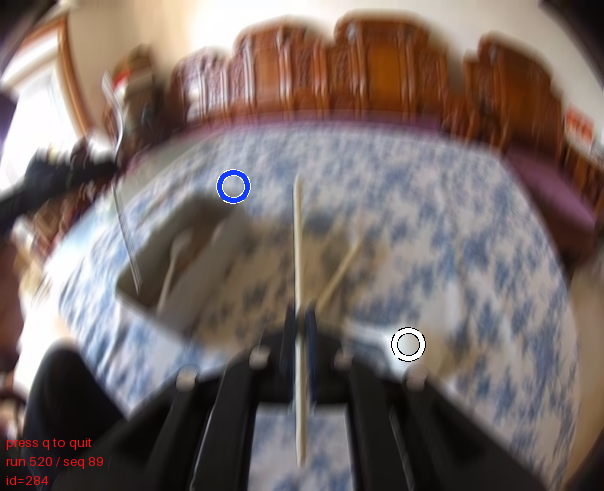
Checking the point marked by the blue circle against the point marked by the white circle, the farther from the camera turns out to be the point marked by the blue circle.
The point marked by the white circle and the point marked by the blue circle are 0.43 m apart.
